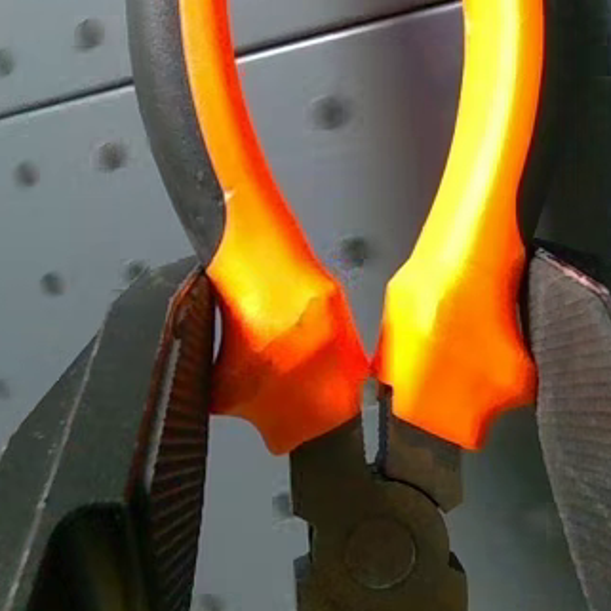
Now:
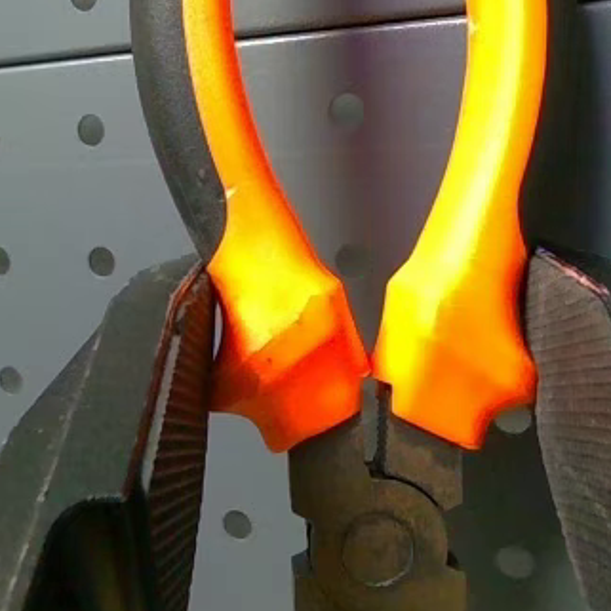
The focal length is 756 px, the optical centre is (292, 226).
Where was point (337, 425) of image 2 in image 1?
moved
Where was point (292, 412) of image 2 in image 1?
moved
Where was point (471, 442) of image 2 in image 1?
on the gripper
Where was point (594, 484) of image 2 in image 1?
on the gripper
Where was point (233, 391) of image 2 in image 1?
on the gripper
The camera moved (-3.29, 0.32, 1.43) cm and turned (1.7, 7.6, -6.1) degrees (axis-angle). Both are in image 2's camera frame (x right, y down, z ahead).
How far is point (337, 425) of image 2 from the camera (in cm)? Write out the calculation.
Match in image 1: it moved, so can't triangulate
Estimated depth ≈ 8.8 cm
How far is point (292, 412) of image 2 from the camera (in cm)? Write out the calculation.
Match in image 1: it moved, so can't triangulate
Estimated depth ≈ 8.7 cm
